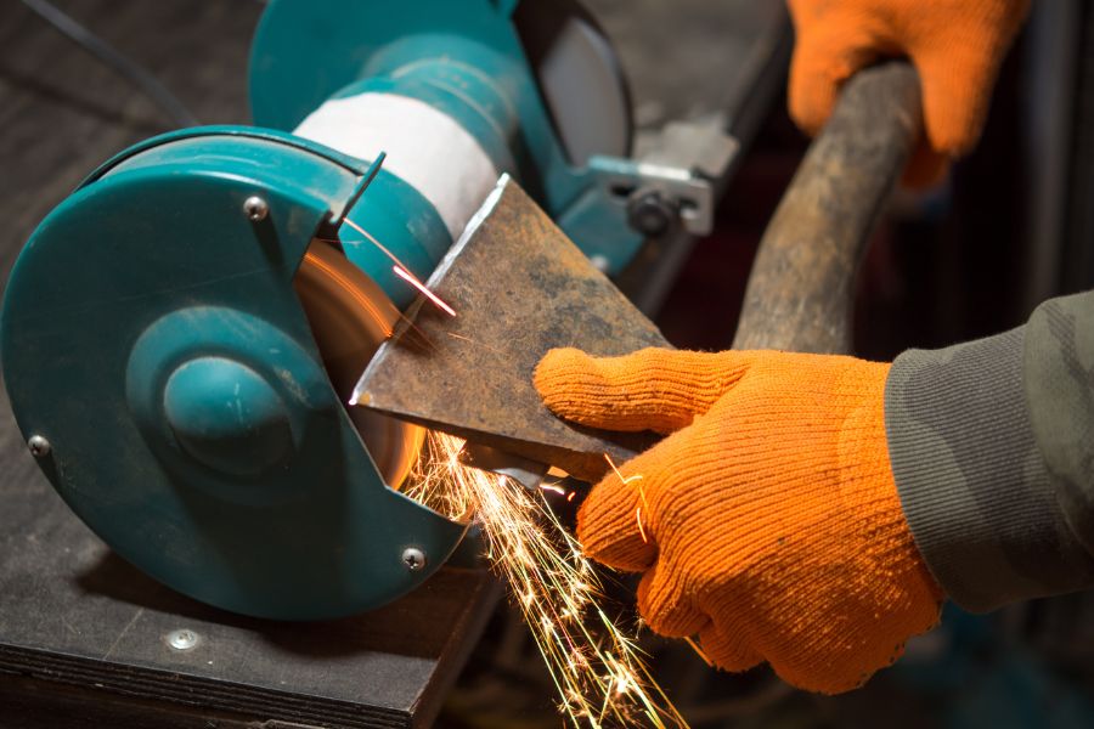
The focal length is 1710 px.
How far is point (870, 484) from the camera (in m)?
0.539
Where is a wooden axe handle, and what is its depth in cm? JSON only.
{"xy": [830, 216], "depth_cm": 71.0}
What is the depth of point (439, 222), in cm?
60.5
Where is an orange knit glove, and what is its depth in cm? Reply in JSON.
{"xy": [754, 506], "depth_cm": 53.6}
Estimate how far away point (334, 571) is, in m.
0.594
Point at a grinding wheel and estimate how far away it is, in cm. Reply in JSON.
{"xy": [354, 345], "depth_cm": 56.9}
